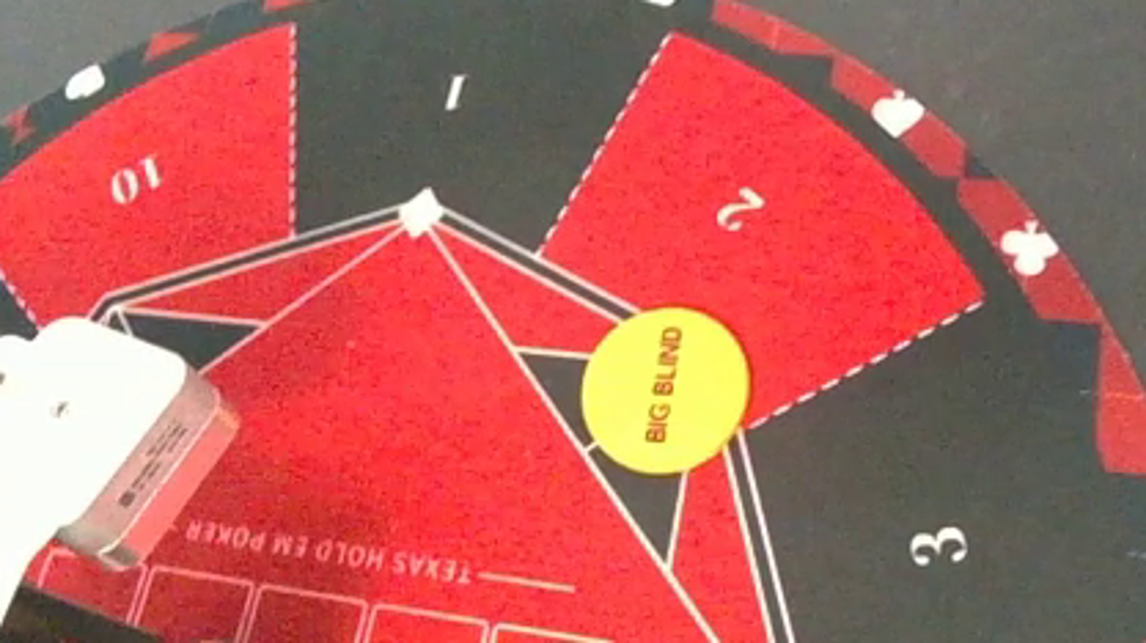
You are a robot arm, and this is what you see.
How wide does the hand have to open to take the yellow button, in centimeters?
4.8
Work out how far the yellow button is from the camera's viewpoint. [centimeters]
30.9
